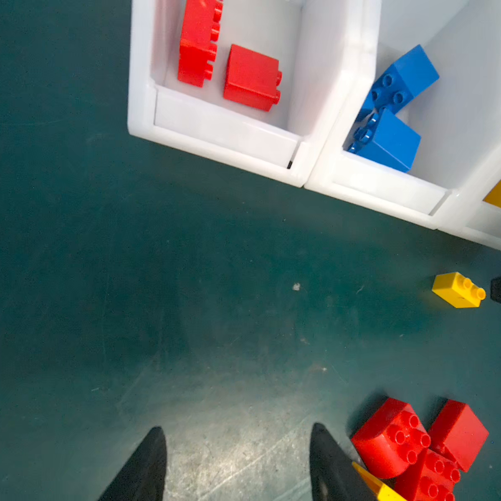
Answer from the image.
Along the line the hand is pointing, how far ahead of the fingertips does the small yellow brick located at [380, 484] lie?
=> 4.0 cm.
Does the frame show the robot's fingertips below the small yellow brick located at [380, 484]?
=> No.
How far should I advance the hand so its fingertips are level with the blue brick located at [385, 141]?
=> About 16.0 cm along the axis.
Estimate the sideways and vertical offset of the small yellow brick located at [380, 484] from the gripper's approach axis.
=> In the end effector's frame, pointing the fingers straight at the small yellow brick located at [380, 484] calls for a shift of 9.4 cm right and 12.0 cm down.
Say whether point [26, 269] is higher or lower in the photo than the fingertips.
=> In the photo, point [26, 269] appears higher than the fingertips.
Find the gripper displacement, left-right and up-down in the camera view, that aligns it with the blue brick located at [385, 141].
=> 10.9 cm right and 6.8 cm up should do it.
